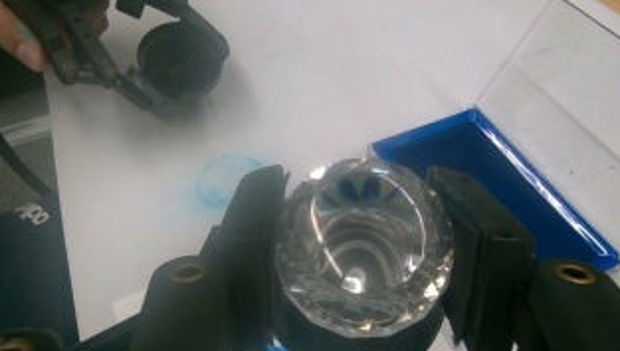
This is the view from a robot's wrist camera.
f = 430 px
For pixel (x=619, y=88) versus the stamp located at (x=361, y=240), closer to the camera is the stamp located at (x=361, y=240).
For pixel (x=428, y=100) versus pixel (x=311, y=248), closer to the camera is pixel (x=311, y=248).
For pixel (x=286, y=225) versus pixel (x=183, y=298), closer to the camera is pixel (x=183, y=298).
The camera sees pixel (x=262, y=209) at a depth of 9 cm.
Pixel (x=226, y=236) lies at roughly 8 cm from the camera.
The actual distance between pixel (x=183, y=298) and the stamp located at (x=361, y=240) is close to 4 cm.
